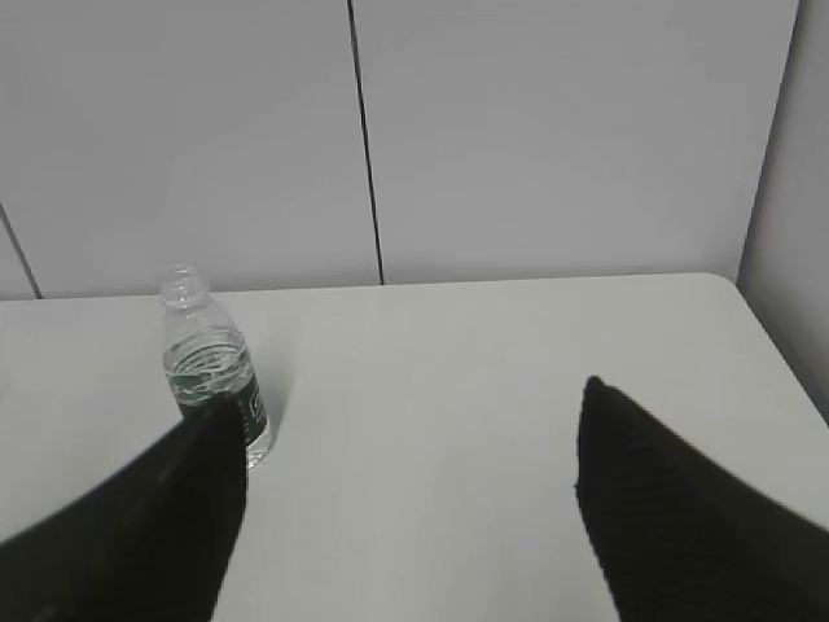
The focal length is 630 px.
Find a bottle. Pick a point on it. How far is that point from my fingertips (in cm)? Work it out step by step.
Where the fingertips would meet: pixel (411, 421), depth ≈ 12.1 cm
Bottle: pixel (207, 368), depth ≈ 45.6 cm
Forward = object depth - fingertip depth = 45.6 - 12.1 = 33.5 cm
Right of the fingertips ≈ -14.9 cm
Down from the fingertips ≈ 3.2 cm
Total distance = √(forward² + right² + down²) = √(33.5² + (-14.9)² + 3.2²) = 36.8 cm
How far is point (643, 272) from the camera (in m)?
0.74
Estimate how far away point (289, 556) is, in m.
0.46
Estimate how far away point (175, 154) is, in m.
0.67
